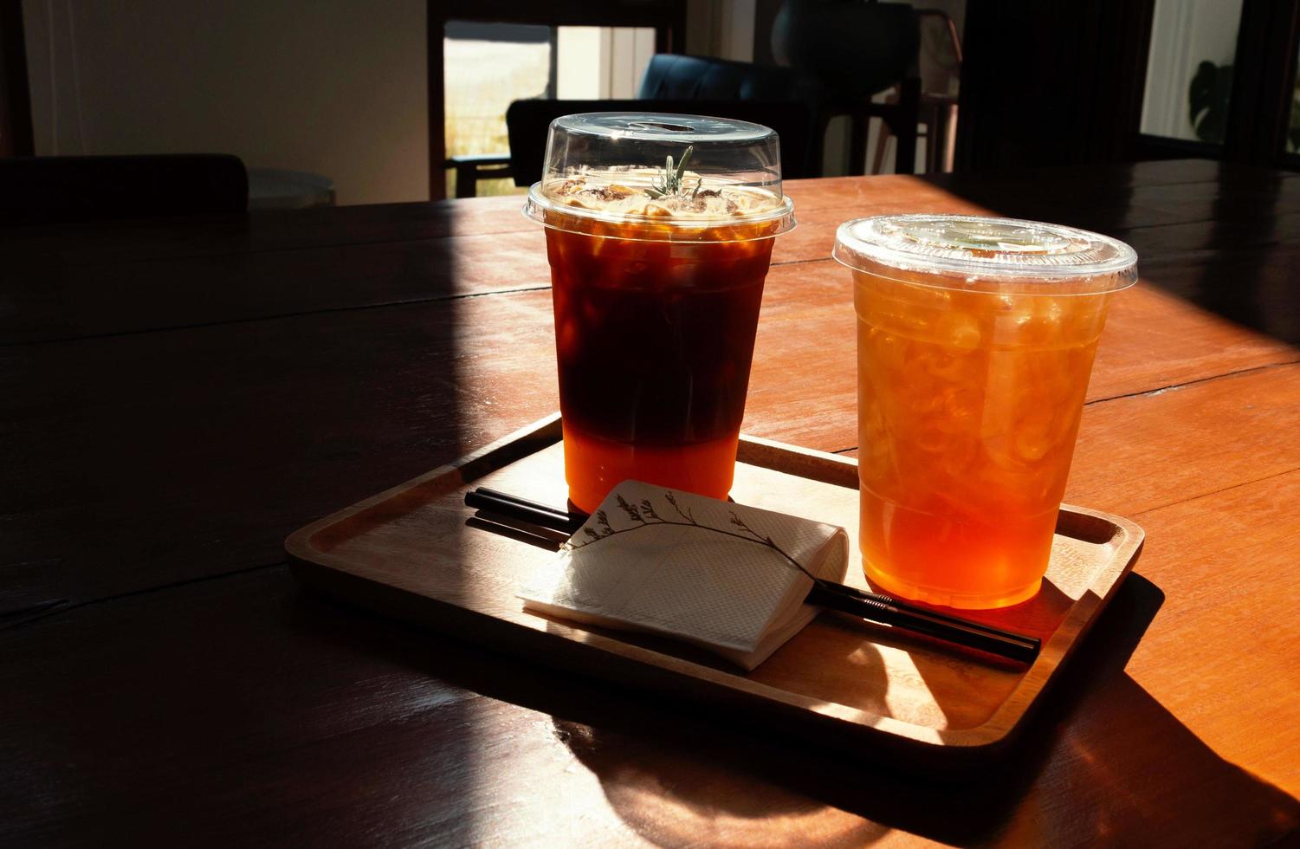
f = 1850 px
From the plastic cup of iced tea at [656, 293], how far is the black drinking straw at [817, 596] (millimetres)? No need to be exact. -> 124 mm
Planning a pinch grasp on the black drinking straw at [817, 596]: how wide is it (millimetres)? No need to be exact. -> 8 mm
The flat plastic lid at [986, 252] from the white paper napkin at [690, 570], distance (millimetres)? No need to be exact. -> 140 mm
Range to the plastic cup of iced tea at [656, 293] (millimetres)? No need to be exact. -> 653 mm
